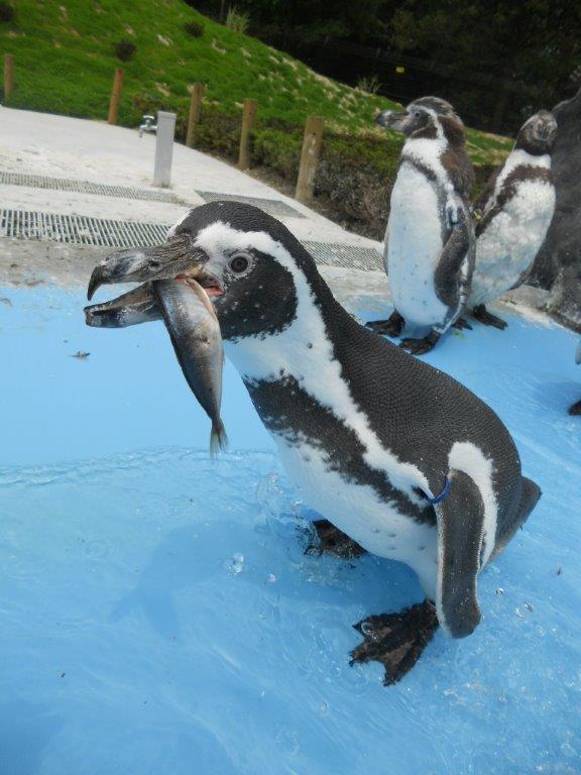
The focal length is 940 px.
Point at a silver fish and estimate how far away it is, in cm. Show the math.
Pixel: (197, 346)
Endpoints: (177, 280), (225, 447)
Apparent size = sqrt((225 - 177)^2 + (447 - 280)^2) = 174 px
Actual size: about 13.6 cm
Distance = focal length * actual size / apparent size = 940 * 13.6 / 174 = 73.5 cm
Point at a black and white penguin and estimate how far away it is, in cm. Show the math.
Pixel: (349, 420)
Endpoints: (188, 214), (478, 622)
Apparent size = sqrt((478 - 188)^2 + (622 - 214)^2) = 501 px
Actual size: about 47.3 cm
Distance = focal length * actual size / apparent size = 940 * 47.3 / 501 = 88.7 cm
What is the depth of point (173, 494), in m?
1.133
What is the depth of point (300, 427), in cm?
88.6
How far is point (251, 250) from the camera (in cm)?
79.9
